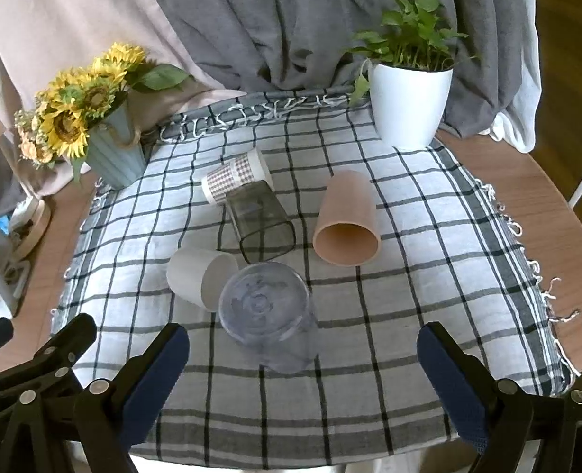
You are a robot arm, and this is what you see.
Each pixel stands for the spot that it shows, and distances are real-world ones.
distance the spot at x=452, y=84 to the spot at x=396, y=408: 55.4 cm
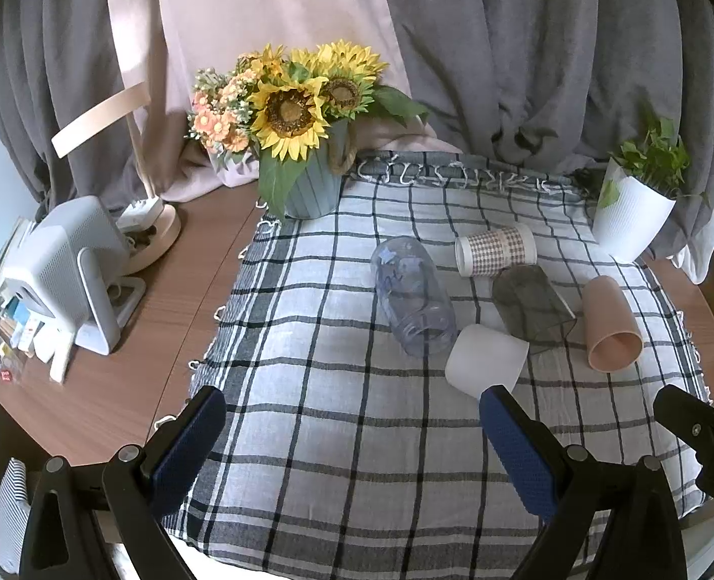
distance the spot at x=215, y=218 to the spot at x=323, y=458: 46.4 cm
